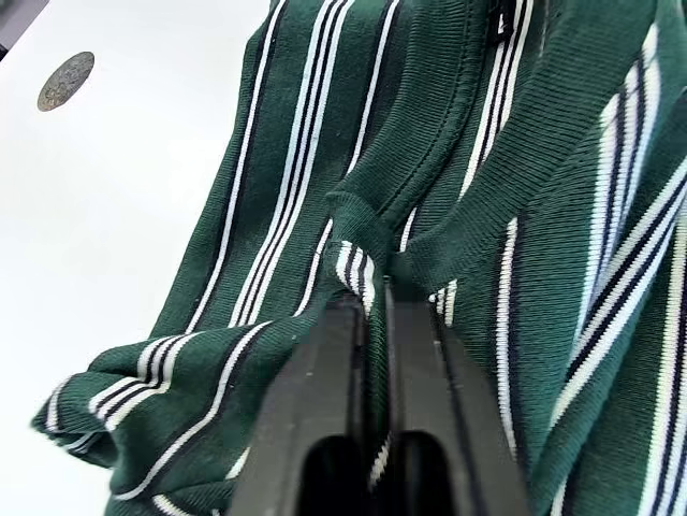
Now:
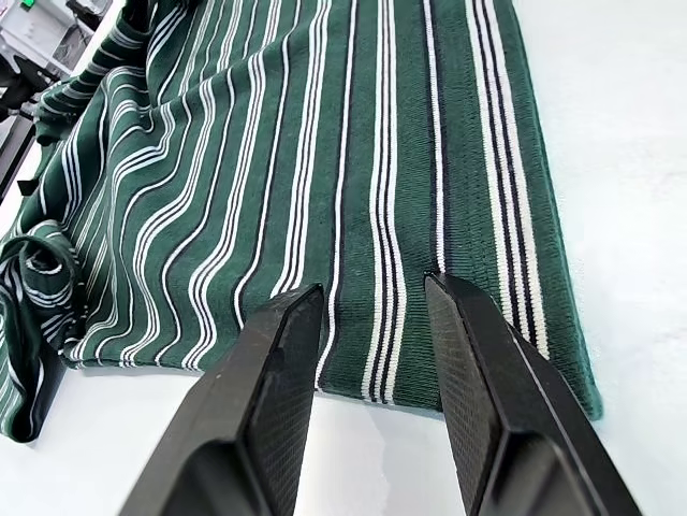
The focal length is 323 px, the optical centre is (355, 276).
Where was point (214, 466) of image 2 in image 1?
on the gripper
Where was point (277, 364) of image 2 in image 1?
on the gripper
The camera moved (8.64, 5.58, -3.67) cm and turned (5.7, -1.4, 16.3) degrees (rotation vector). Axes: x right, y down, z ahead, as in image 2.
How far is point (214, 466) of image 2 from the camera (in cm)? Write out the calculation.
Same point in image 1: it moves with the camera, so can't triangulate
Depth ~ 5.3 cm
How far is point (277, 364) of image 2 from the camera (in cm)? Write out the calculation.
Same point in image 1: it moves with the camera, so can't triangulate
Depth ~ 6.3 cm
